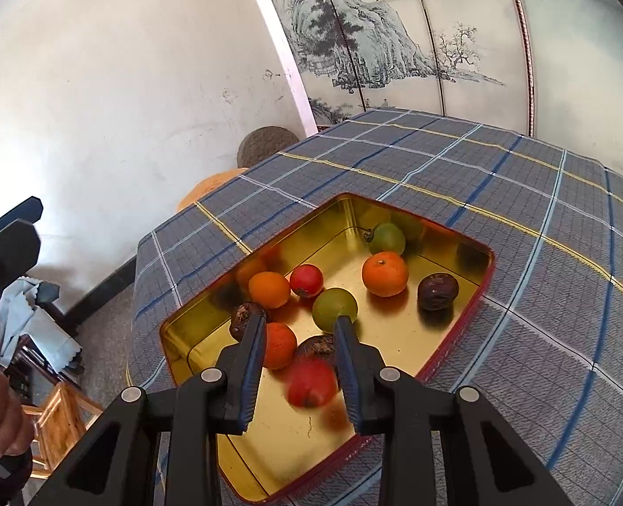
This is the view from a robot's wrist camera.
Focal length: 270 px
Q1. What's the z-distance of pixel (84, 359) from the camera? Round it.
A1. That's 43 inches.

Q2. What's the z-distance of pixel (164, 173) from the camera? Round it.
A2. That's 56 inches.

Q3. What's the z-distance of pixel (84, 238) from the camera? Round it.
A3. That's 49 inches.

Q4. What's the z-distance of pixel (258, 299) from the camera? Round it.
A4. That's 9 inches.

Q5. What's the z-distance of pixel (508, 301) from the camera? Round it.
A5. That's 7 inches.

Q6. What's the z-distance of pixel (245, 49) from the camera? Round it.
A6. That's 52 inches.

